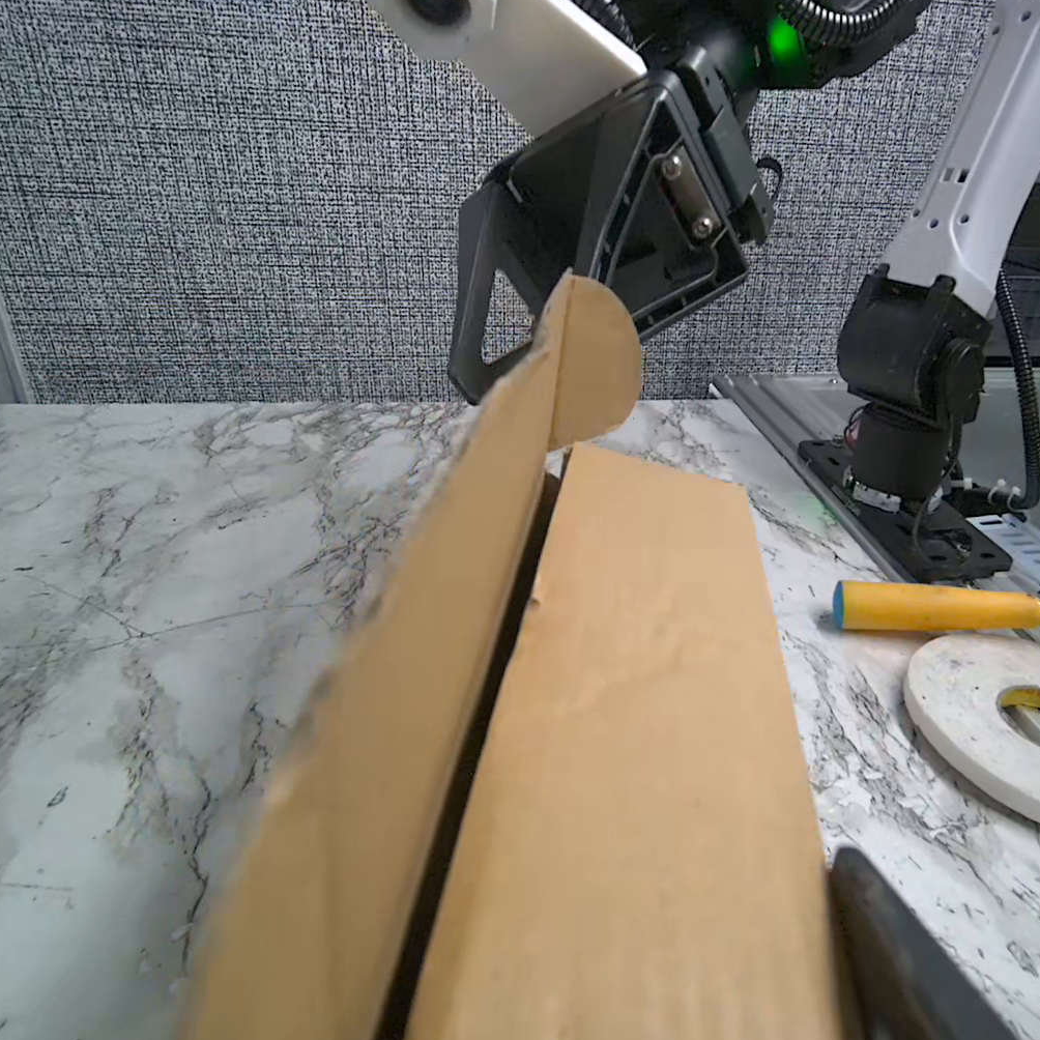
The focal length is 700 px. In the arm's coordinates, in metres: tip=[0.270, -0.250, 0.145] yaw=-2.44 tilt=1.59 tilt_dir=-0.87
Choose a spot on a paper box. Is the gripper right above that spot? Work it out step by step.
Paper box: pixel (612, 865)
Where the gripper would land: (598, 893)
Gap right in the image ≈ 0.001 m
Gap up in the image ≈ -0.008 m (measured in the arm's xy plane; from this camera angle, the point appears above the landing spot)
Image right, in the arm's axes = (cos(yaw), sin(yaw)) = (cos(-2.44), sin(-2.44)) = (-0.764, -0.645)
Image up, in the arm's axes = (-sin(yaw), cos(yaw)) = (0.645, -0.764)
Move = gap right × image right + gap up × image up = 0.001 × (-0.764, -0.645) + (-0.008) × (0.645, -0.764) = (-0.006, 0.005) m
New position = tip + move = (0.270, -0.250) + (-0.006, 0.005) = (0.264, -0.245) m
Length of the move = √((-0.006)² + 0.005²) = 0.008 m
Lined up (within 0.02 m)? 0.008 < 0.02, so yes
